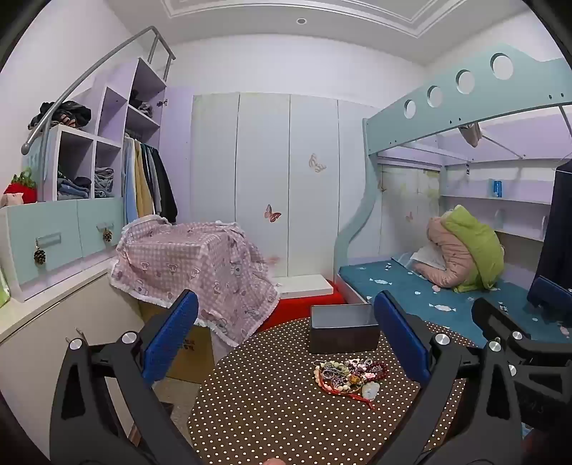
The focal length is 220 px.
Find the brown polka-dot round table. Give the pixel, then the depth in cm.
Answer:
[257,411], 24.6 cm

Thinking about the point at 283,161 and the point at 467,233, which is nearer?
the point at 467,233

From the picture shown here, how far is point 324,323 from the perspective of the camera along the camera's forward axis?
1.307 ft

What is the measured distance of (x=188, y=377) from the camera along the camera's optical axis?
3.115 feet

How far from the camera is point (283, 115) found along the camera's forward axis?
1.54 meters

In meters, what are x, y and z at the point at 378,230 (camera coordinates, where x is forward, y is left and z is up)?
(1.759, -0.784, -0.003)

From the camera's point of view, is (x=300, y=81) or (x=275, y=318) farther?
(x=300, y=81)

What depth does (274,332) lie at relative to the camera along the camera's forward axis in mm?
477

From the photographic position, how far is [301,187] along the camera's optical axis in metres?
1.64

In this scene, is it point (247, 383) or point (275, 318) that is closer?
point (247, 383)

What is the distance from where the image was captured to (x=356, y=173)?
1673 millimetres

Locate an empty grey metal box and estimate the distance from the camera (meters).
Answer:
(344, 327), 0.378 meters

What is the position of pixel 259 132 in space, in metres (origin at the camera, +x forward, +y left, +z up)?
(1.535, 0.201, 0.739)

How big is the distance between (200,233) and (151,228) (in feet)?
1.12

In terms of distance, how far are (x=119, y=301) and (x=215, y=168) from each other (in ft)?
3.72

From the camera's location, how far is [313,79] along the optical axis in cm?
153.0

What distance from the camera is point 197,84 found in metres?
1.40

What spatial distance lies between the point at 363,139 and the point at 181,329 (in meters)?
1.88

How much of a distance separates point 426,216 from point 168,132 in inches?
92.76
